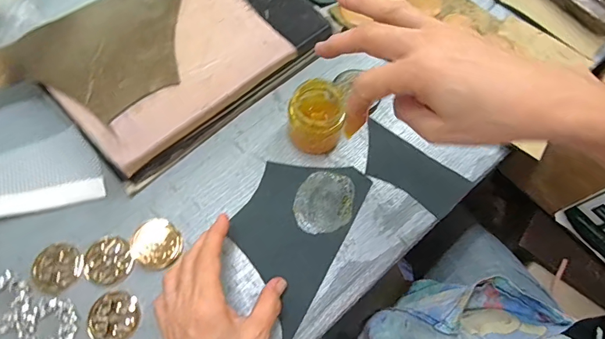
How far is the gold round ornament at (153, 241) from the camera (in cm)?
38.6
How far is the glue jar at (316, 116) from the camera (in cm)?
41.5
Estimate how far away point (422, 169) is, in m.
0.431
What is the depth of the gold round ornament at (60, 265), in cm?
37.6
